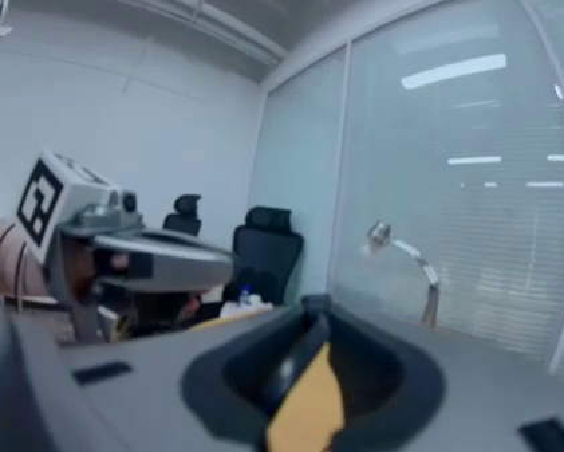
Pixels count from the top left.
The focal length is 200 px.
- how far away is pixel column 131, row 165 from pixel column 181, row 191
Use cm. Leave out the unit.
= 50
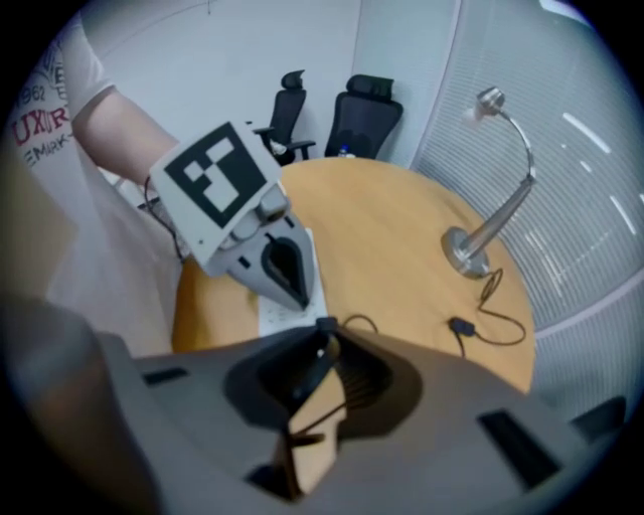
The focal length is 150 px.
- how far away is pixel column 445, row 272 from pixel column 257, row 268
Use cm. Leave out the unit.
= 37
